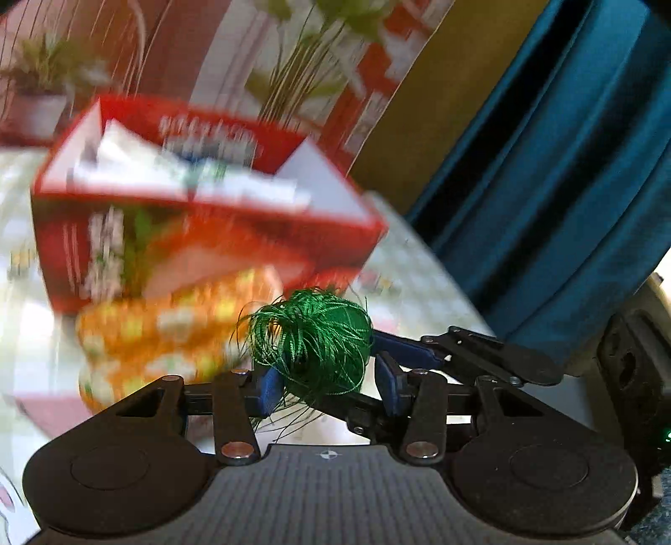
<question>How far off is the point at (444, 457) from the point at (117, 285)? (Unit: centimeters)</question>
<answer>Roughly 24.8 cm.</answer>
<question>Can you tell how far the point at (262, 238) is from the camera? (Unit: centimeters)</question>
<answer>Roughly 24.1 cm.</answer>
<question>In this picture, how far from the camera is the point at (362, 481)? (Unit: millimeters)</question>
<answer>Roughly 51 mm.</answer>
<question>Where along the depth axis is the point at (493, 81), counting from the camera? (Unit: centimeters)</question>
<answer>Roughly 63.9 cm.</answer>
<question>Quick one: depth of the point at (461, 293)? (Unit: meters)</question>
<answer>Roughly 0.580 m.</answer>
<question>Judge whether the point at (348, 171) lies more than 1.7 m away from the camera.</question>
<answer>Nope.</answer>
